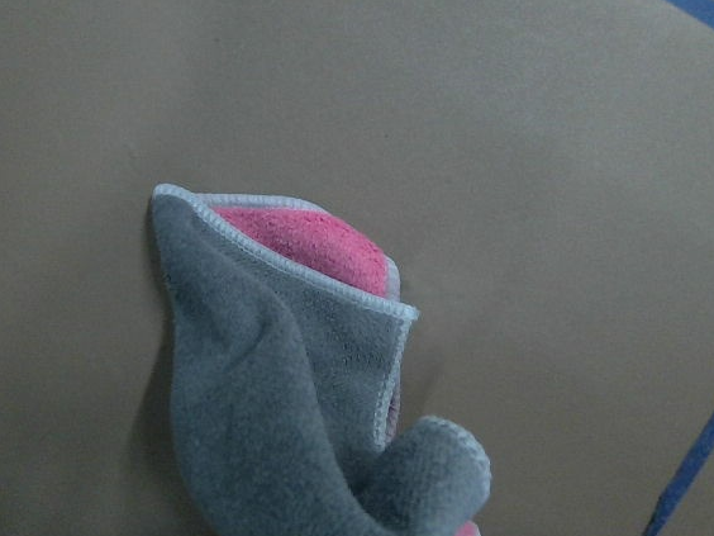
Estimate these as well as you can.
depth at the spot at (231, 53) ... 24.1 centimetres
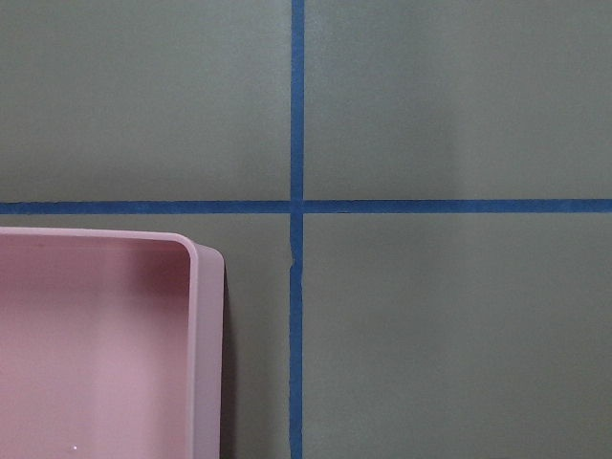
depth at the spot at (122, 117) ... 35.1 centimetres
